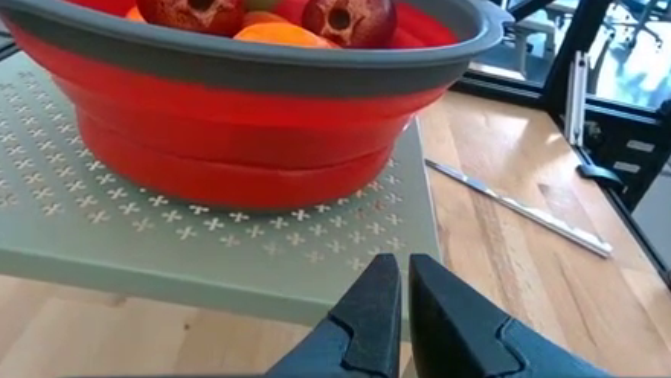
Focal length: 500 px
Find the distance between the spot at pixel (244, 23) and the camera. Around 8.7 inches
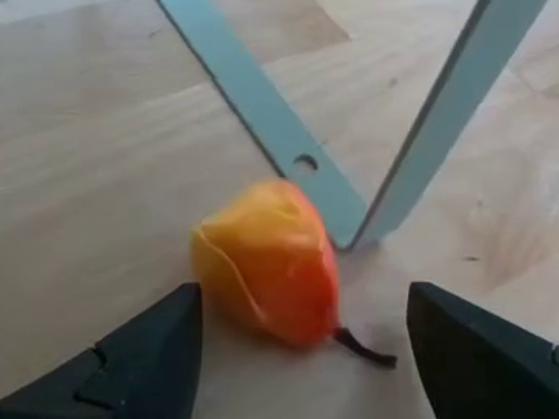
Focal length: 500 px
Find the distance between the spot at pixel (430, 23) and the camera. Around 7.3 inches
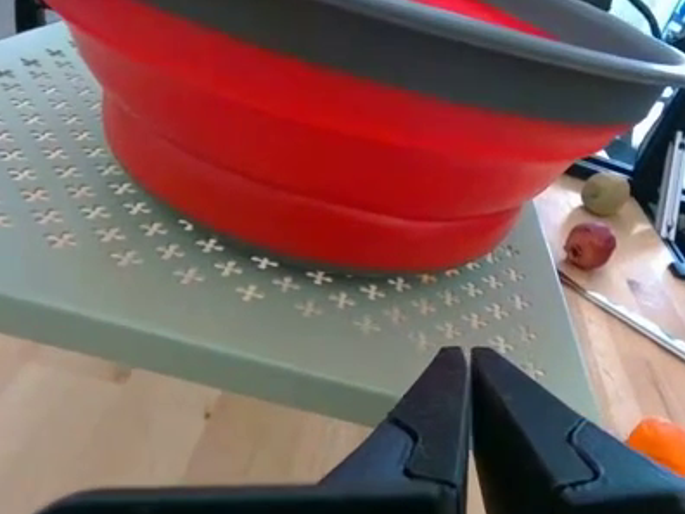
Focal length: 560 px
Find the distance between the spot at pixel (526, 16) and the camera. Around 9.2 inches
